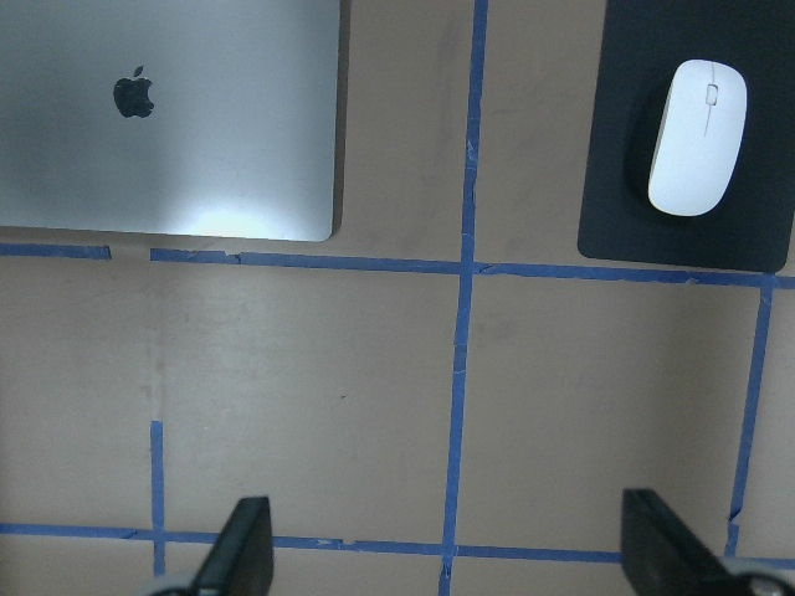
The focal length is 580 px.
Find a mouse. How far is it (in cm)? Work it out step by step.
Pixel: (698, 137)
Edges: (681, 216), (717, 63)
Size in the image = √((717 - 681)² + (216 - 63)²) = 157 px
Real size ≈ 11.1 cm
Distance from the camera = focal length · real size / size in the image = 580 · 11.1 / 157 = 41.0 cm
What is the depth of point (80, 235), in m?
0.456
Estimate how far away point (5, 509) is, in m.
0.491
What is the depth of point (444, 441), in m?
0.476
